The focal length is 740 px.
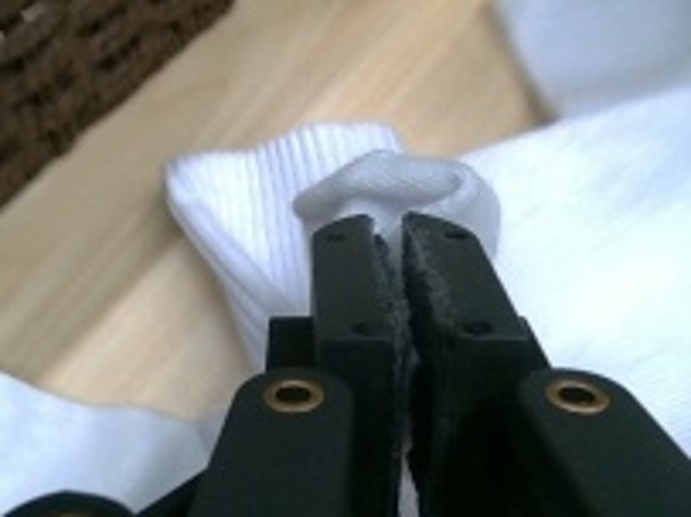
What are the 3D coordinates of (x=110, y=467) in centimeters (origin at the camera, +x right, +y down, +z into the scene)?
(-5.2, 4.6, 16.4)

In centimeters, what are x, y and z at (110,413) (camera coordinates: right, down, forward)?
(-5.5, 3.6, 17.3)

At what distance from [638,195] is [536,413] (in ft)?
0.304

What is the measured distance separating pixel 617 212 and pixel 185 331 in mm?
106

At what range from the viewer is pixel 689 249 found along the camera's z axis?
14.5cm

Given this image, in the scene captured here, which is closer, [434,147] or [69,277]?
[69,277]

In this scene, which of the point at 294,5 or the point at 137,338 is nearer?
the point at 137,338

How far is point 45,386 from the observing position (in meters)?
0.178

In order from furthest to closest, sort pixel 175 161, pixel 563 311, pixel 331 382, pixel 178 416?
pixel 175 161
pixel 178 416
pixel 563 311
pixel 331 382

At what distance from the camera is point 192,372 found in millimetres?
180

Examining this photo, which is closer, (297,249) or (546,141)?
(546,141)

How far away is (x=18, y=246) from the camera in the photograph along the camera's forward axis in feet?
0.655

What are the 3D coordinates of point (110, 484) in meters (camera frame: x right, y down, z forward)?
(-0.052, 0.050, 0.162)

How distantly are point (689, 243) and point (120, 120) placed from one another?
0.532 feet

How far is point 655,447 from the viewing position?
6.5 centimetres

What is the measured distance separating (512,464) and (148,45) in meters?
0.186

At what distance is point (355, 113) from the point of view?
0.741 feet

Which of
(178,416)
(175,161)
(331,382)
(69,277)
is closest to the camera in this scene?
(331,382)

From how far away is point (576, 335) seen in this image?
13.8 centimetres

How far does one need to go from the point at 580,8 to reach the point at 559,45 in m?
0.019

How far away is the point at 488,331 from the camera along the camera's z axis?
0.081 metres

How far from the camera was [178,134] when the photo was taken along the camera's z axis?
0.726 feet
